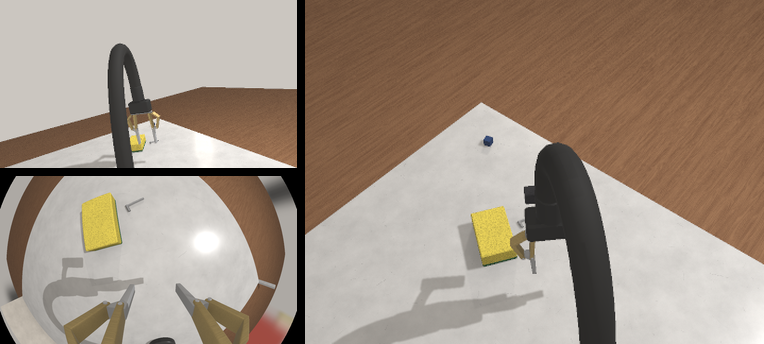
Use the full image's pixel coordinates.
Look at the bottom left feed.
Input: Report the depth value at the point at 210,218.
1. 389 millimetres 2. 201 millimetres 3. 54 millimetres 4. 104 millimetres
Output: 2
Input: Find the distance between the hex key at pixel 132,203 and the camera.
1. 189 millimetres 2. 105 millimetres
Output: 1
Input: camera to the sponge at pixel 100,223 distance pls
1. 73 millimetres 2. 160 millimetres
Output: 2
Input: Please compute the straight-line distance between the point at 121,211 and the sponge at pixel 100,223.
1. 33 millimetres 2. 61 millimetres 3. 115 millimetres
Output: 2
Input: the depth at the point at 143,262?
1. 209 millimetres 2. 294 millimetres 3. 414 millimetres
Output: 1
